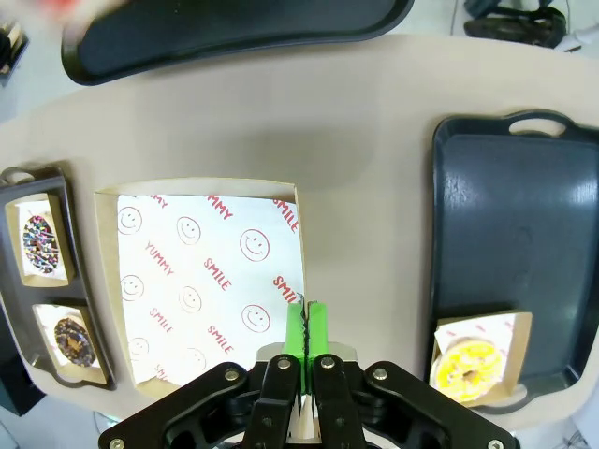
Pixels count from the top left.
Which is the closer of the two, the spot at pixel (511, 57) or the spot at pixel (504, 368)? spot at pixel (511, 57)
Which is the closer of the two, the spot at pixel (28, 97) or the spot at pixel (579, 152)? spot at pixel (579, 152)
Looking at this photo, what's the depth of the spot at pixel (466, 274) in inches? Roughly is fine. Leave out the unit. 15
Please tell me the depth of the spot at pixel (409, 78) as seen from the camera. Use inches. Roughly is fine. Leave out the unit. 13
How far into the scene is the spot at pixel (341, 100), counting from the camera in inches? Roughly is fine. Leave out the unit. 14
